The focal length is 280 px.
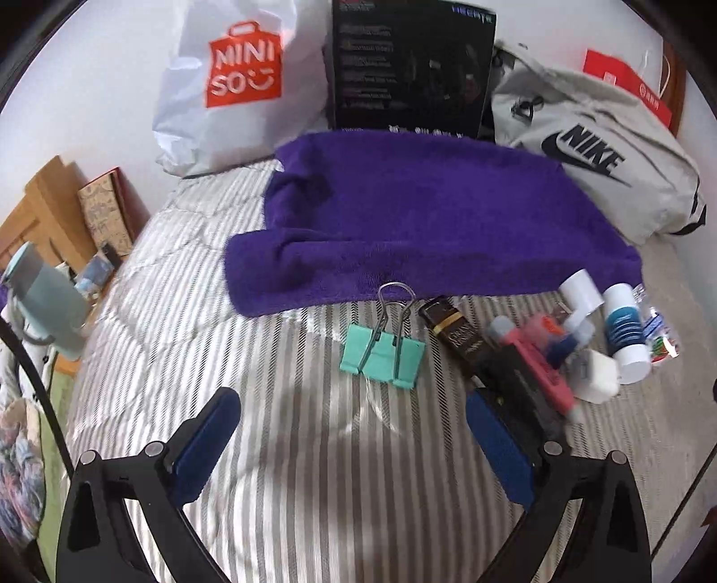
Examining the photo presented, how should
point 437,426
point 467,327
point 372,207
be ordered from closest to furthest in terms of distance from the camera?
point 437,426 < point 467,327 < point 372,207

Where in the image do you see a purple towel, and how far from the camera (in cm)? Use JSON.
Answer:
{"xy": [416, 215], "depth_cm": 22.2}

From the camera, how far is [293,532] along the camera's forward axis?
9.9 cm

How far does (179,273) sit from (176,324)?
0.178ft

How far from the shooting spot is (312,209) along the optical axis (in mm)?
207

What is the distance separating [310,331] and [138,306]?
0.157 meters

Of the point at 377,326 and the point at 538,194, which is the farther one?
the point at 538,194

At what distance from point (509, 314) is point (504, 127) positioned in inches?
12.60

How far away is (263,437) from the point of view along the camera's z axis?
0.128 meters

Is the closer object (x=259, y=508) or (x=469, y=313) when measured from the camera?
(x=259, y=508)

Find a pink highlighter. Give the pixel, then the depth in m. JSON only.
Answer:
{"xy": [542, 367], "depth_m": 0.134}

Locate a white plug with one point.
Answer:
[596, 374]

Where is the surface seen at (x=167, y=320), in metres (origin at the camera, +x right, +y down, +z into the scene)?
(-0.139, 0.007, 0.171)

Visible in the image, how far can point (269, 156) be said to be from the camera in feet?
1.006

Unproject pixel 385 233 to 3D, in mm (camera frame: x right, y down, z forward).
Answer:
(24, -60, 206)

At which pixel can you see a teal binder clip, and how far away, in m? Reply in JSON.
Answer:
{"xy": [381, 356], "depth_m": 0.143}

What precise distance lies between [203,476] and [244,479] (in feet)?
0.186

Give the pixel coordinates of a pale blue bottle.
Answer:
(45,300)

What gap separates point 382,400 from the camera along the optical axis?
0.140m

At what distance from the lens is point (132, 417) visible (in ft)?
0.418

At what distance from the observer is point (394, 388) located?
0.144 m

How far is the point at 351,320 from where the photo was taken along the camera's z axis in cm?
16.9

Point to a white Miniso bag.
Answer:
[237, 85]
